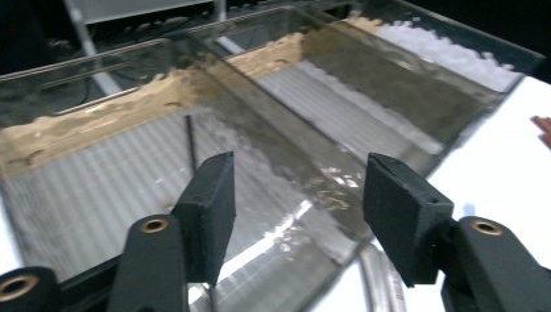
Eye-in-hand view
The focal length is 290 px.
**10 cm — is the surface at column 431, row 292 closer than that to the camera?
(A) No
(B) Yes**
(A)

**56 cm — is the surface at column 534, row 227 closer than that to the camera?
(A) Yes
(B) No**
(A)

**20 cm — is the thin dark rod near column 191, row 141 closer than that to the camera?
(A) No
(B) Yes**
(A)

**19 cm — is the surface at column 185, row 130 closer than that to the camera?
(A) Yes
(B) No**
(B)

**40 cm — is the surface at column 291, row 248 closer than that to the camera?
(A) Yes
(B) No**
(A)

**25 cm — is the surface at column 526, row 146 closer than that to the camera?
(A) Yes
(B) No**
(B)

